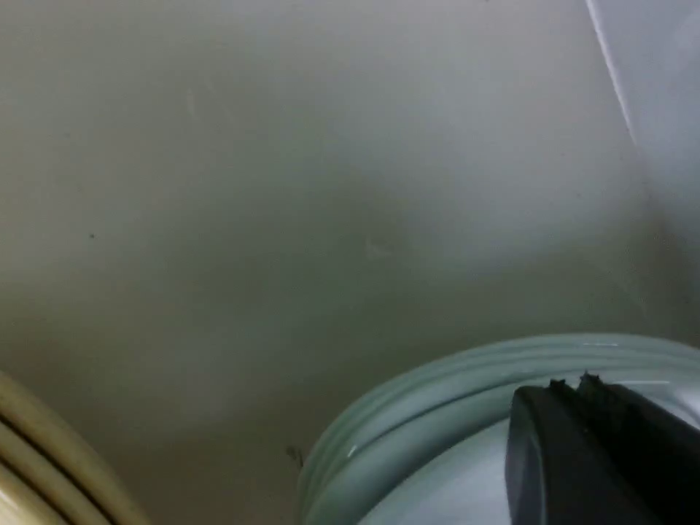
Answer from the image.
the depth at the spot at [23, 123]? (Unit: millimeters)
about 164 millimeters
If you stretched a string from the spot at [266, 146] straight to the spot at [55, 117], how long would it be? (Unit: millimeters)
about 54 millimeters
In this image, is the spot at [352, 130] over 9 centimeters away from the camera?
yes
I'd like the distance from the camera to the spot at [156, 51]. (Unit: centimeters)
about 16.0 centimeters
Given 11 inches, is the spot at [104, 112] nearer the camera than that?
yes
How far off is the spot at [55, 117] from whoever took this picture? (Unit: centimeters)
about 16.4 centimeters
